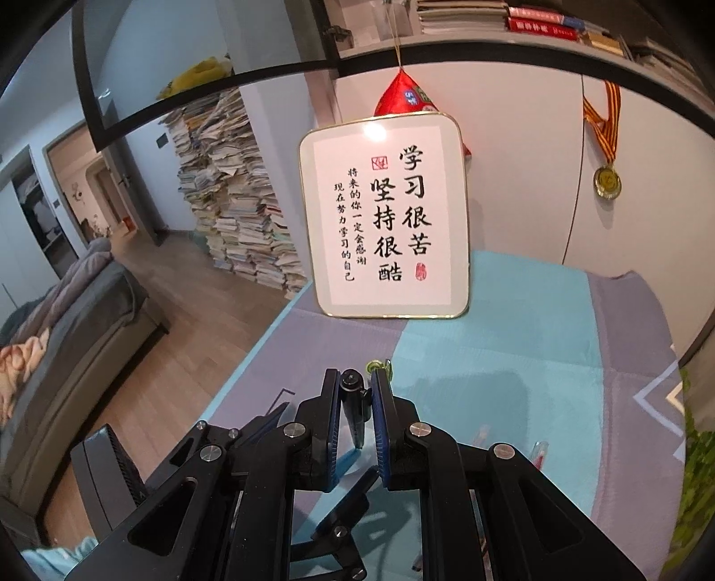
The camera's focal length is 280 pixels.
<question>How much more depth does the surface at column 519, row 382 have than the surface at column 567, row 455?
Options: 0.069 m | 0.036 m | 0.132 m</question>
<answer>0.069 m</answer>
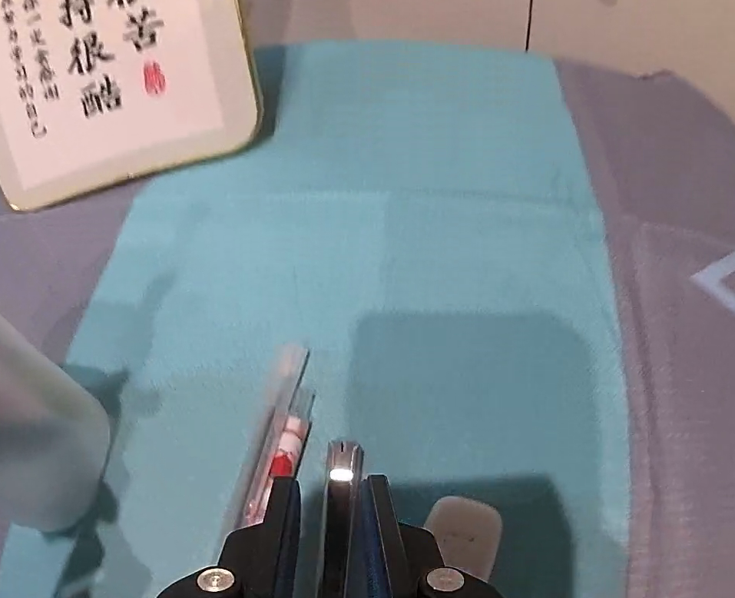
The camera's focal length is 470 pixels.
<question>How much more depth does the surface at column 460, row 63 have than the surface at column 5, row 34?
Options: 0.233 m | 0.055 m | 0.027 m | 0.113 m</question>
<answer>0.113 m</answer>
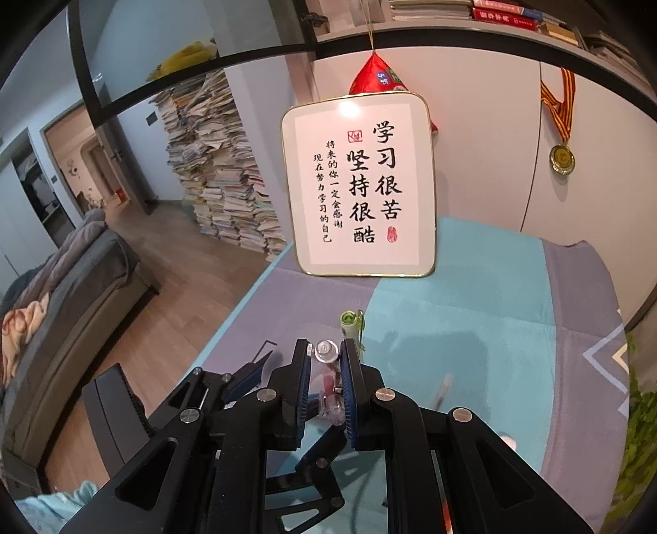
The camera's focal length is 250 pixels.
<question>How much more depth does the surface at column 255, row 122 have than the surface at column 463, row 330?
Options: 0.341 m | 0.651 m | 1.240 m</question>
<answer>0.341 m</answer>
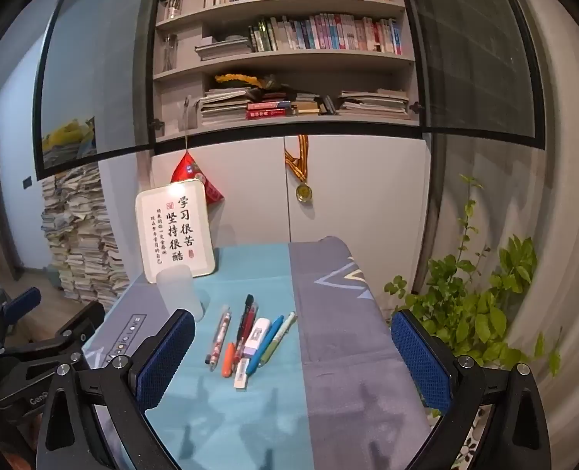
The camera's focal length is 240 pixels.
<question>How much more depth does the surface at column 397, row 249 have than the surface at column 343, row 156?
Options: 0.128 m | 0.064 m</question>
<answer>0.128 m</answer>
